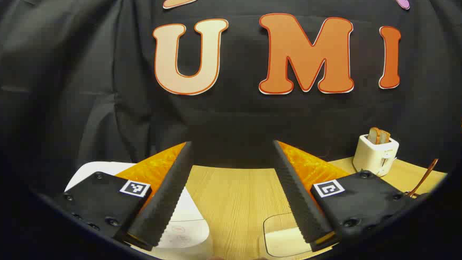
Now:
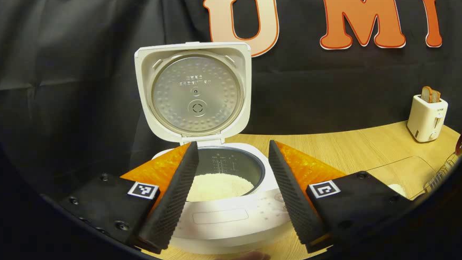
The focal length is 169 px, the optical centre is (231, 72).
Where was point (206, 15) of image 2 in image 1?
[154, 45]
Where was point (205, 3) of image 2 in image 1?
[155, 33]
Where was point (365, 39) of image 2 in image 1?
[308, 84]
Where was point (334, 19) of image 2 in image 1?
[276, 63]
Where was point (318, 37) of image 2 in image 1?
[258, 81]
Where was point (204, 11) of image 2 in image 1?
[152, 41]
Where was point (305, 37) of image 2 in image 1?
[244, 80]
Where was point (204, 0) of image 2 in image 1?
[154, 30]
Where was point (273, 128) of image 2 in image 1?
[208, 165]
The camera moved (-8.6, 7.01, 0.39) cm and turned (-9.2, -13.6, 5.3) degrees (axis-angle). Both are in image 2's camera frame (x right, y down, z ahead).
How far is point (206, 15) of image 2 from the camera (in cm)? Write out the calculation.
Match in image 1: (154, 45)
Lens distortion: too large to triangulate
Depth ≈ 77.9 cm
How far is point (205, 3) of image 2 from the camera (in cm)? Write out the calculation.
Match in image 1: (155, 33)
Lens distortion: too large to triangulate
Depth ≈ 73.9 cm
